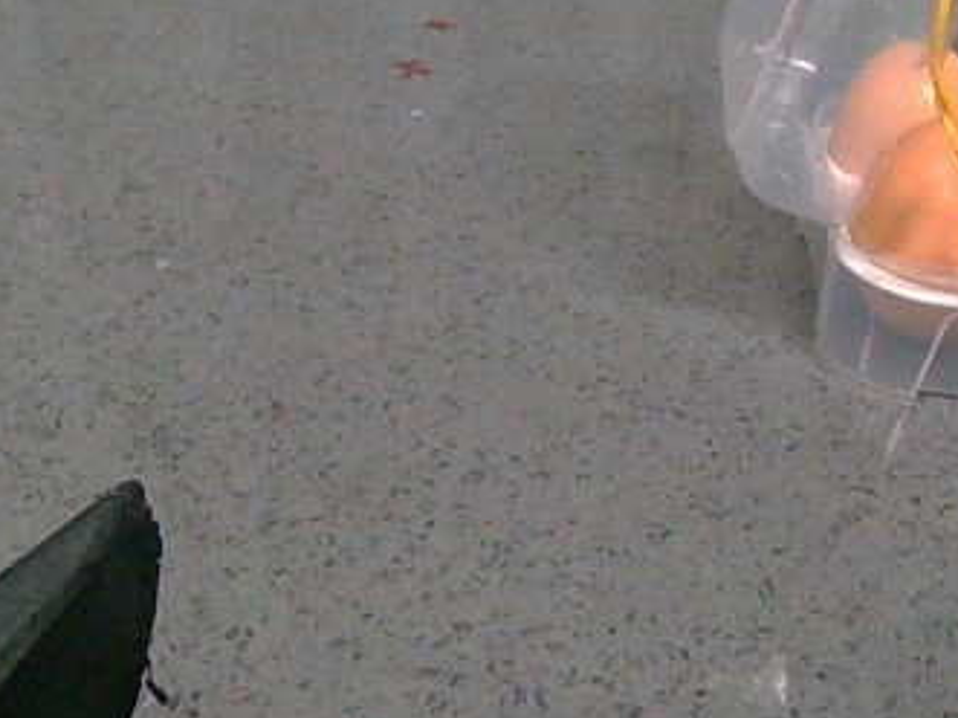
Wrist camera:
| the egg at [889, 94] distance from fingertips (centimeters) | 20.3 |
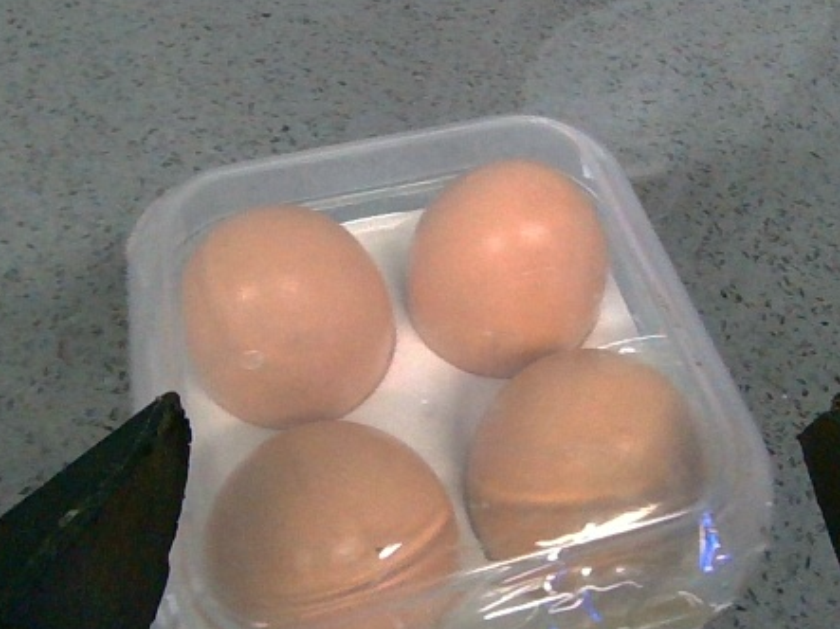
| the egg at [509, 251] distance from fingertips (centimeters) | 4.6 |
